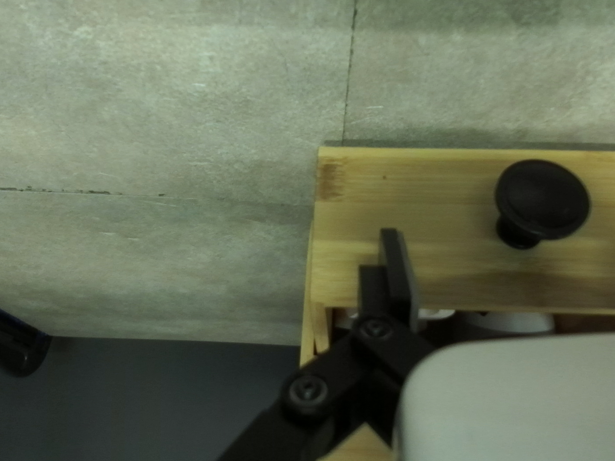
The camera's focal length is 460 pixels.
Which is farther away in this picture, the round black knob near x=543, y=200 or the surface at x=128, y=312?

The surface at x=128, y=312.

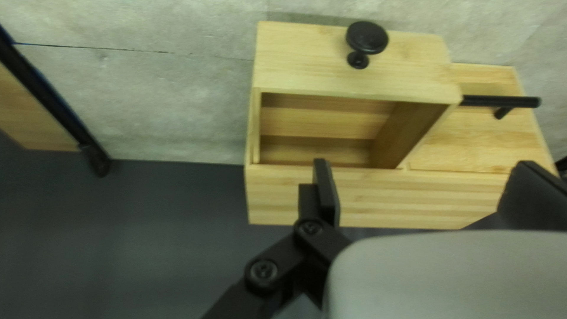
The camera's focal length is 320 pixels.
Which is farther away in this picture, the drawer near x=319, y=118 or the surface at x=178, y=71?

The surface at x=178, y=71.

